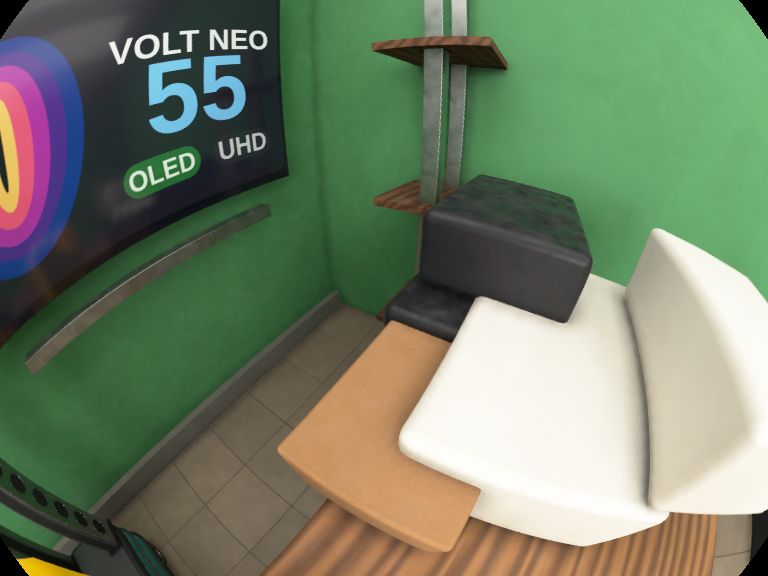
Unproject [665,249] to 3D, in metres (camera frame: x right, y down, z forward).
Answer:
(0.484, -0.066, 0.293)

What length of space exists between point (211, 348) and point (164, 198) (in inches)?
29.79

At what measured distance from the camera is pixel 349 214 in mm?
1486

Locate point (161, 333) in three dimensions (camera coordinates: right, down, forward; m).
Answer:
(-0.929, 0.190, 0.878)

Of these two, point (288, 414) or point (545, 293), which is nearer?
point (545, 293)

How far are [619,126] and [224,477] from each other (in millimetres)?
2142

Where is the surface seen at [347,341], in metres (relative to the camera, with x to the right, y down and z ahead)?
(-0.221, 0.324, 1.639)

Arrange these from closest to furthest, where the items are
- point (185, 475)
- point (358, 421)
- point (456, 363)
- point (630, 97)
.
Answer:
point (358, 421) < point (456, 363) < point (630, 97) < point (185, 475)

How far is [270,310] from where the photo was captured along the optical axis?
4.726ft

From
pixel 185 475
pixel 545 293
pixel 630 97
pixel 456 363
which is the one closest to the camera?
pixel 456 363

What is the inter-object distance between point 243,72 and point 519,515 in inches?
55.08

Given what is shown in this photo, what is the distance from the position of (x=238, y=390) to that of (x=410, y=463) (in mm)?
1303

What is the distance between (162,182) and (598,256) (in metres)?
1.638

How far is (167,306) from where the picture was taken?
884 mm

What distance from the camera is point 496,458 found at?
0.777 ft

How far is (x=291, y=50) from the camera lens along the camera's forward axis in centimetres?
91.7

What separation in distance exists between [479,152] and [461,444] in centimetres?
104.3

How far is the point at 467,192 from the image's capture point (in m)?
0.543

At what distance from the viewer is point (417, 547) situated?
0.922 feet

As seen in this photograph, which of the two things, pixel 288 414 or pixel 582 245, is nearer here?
pixel 582 245

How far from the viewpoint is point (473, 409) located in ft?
0.951

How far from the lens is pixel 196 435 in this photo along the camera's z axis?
1027 millimetres

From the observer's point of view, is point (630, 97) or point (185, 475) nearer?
point (630, 97)
